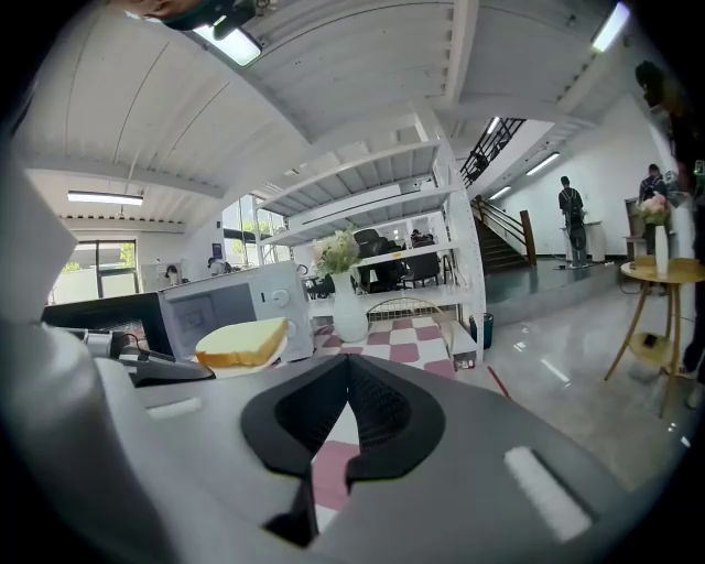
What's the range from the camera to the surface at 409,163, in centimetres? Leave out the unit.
135.5
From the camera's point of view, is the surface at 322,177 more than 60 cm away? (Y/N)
Y
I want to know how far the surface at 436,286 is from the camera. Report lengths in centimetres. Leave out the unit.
170.0
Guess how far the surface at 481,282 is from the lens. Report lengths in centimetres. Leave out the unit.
109.7
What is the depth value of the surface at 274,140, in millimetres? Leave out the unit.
1792
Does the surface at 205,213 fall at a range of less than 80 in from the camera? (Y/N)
N
